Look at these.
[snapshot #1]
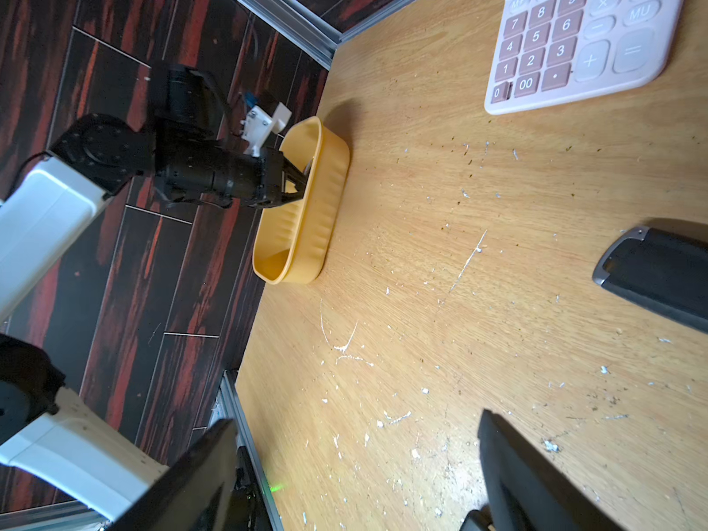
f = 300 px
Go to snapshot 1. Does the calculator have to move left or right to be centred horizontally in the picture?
left
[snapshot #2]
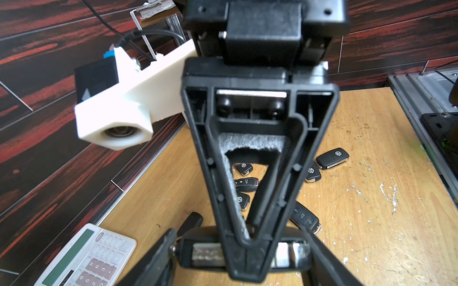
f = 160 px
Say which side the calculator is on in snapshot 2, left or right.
left
